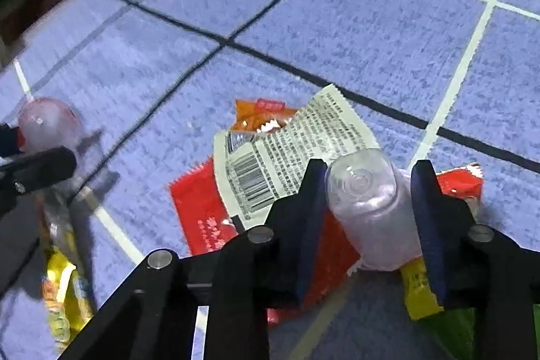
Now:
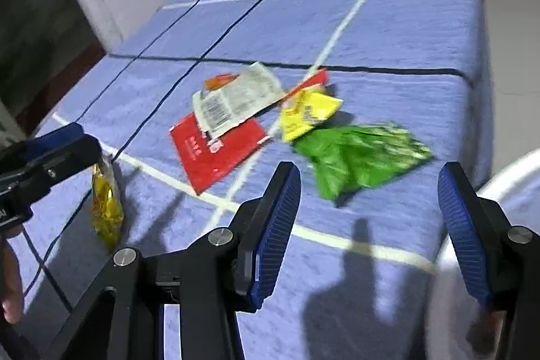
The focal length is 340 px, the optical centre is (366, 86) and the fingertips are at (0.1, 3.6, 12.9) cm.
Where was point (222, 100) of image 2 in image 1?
[265, 166]
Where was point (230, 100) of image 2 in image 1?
[281, 168]
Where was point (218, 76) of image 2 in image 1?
[261, 98]
